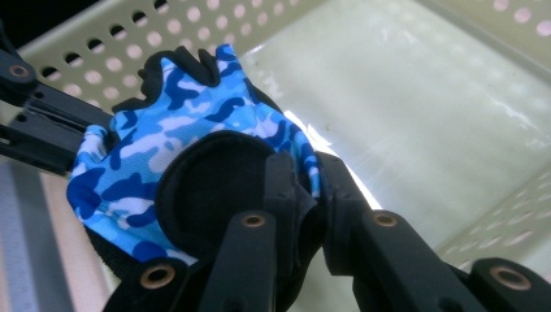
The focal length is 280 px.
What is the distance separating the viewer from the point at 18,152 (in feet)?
0.367

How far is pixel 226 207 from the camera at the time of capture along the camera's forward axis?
92 millimetres

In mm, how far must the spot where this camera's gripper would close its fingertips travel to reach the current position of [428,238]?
98

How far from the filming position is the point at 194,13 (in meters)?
0.187

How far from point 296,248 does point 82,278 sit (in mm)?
176

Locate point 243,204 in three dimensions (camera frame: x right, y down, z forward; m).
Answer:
(-0.010, 0.016, 0.093)

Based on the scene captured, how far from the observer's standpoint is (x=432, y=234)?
158 millimetres

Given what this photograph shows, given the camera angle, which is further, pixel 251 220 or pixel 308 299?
pixel 308 299

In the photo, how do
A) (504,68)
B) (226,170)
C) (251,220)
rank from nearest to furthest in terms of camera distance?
1. (251,220)
2. (226,170)
3. (504,68)

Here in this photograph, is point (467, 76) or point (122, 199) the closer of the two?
point (122, 199)

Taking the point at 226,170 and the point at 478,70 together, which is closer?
the point at 226,170

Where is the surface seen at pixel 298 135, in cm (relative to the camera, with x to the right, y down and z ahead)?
(0.8, -0.7, 9.8)

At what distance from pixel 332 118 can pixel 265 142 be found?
4.32 inches

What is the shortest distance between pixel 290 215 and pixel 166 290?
0.108ft

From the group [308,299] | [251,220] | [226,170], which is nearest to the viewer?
[251,220]

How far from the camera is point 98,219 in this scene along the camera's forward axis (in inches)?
3.28

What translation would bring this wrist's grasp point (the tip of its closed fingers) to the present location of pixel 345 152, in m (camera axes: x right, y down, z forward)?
(0.037, -0.009, 0.074)

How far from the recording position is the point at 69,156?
11.6 cm

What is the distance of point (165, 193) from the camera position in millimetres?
88

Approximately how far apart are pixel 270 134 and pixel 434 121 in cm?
13.5

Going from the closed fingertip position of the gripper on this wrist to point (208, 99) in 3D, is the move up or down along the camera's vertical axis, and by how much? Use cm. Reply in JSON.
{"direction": "up", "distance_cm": 2.6}

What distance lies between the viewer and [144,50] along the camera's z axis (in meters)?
0.186

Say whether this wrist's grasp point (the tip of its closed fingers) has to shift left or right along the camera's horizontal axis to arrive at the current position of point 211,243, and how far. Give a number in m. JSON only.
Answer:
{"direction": "left", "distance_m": 0.029}

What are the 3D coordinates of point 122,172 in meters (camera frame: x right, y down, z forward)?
(-0.047, 0.005, 0.087)

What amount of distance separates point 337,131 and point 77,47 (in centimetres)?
16.8

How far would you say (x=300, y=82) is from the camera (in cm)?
21.4

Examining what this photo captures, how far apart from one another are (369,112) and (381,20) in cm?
8.6
